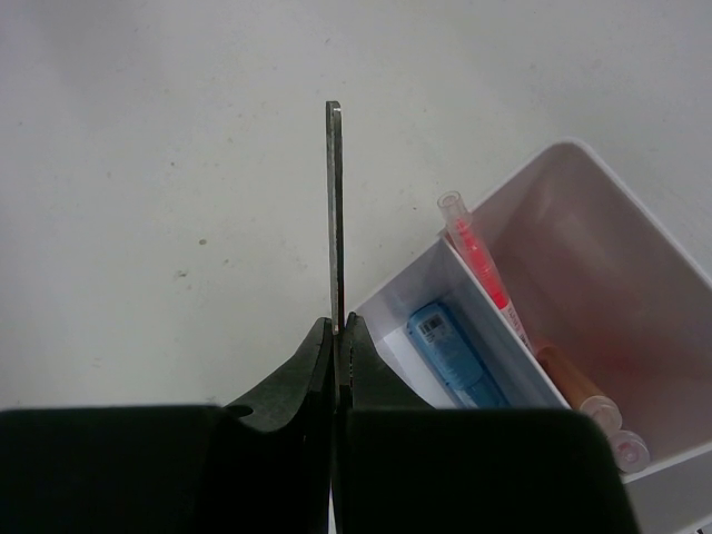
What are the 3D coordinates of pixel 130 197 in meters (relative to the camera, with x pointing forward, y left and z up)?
(0.330, 0.172, 0.055)

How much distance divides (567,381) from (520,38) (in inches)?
9.37

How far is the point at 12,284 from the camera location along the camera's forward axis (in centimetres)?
33.7

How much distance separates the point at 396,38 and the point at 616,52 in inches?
5.63

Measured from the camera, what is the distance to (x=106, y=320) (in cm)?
31.1

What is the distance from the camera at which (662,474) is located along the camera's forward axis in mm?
122

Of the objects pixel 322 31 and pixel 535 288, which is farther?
pixel 322 31

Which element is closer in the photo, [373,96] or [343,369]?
[343,369]

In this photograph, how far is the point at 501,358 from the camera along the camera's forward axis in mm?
210

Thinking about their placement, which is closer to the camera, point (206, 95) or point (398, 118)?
point (398, 118)

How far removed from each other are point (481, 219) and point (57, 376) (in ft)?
1.030

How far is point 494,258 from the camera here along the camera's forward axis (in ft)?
0.831

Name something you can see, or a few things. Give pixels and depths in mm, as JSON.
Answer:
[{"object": "pink pen", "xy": [478, 261], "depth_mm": 154}, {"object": "orange marker", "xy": [579, 389], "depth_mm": 145}, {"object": "blue marker", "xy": [456, 356], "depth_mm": 240}]

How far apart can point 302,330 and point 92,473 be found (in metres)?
0.249

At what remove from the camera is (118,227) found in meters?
0.327

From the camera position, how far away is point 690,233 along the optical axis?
0.242 meters

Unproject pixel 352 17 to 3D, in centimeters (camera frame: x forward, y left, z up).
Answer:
(32.3, 0.5, 18.7)

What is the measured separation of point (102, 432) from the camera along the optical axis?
3.3 cm
